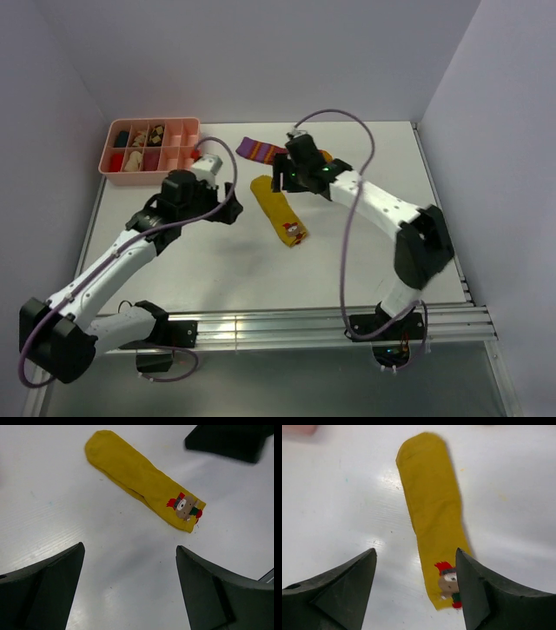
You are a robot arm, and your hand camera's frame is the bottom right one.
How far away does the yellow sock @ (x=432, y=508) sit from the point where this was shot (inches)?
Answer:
It's roughly 11.0 inches from the lens.
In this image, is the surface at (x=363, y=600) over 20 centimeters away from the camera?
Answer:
no
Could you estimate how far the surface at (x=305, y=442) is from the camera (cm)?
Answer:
It's roughly 35.6 centimeters from the lens.
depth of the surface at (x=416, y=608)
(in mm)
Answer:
I'd say 318 millimeters.
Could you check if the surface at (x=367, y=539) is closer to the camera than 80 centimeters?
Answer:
yes
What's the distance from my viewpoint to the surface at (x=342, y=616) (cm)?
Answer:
Somewhere near 8.8 centimeters.
